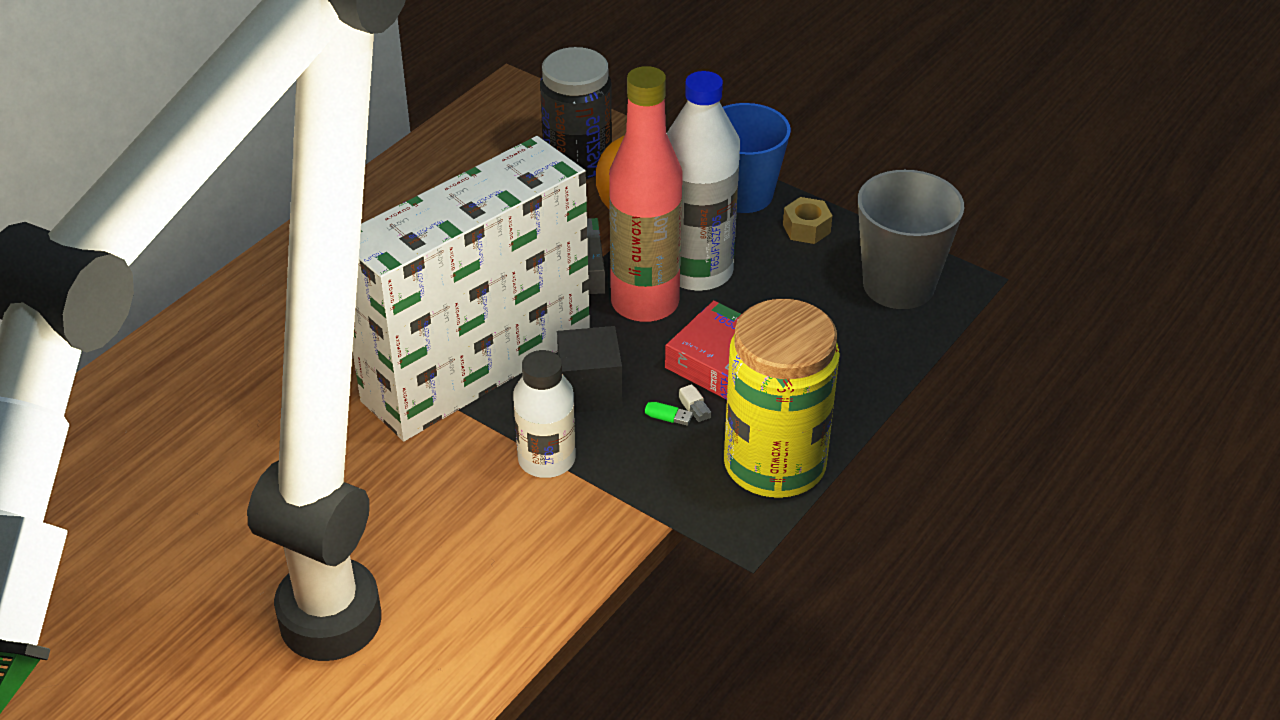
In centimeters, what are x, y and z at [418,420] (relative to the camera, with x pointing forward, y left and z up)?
(134.5, 17.7, -4.8)

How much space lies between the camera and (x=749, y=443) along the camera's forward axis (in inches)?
49.91

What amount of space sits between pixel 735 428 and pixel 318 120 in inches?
17.09

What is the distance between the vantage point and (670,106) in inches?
114.69

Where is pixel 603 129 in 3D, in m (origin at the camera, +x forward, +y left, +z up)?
(1.562, 0.034, 0.214)

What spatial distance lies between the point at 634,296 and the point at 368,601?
38.1cm

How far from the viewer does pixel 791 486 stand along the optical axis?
4.235ft

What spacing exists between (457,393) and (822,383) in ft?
1.021

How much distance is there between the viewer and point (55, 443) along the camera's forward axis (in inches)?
34.99

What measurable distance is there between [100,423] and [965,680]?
3.715 feet

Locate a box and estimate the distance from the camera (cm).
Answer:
(469, 284), 129.8 cm

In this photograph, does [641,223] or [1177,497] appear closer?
[641,223]

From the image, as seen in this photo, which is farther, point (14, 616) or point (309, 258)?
point (309, 258)

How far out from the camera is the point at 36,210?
4.964 ft

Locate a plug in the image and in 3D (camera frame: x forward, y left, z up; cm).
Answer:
(694, 403), at (136.4, -4.4, -3.5)

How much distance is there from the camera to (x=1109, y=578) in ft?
7.104

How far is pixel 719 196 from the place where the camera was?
141.3 centimetres

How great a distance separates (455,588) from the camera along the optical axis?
4.075ft

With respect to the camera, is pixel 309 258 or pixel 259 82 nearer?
pixel 259 82
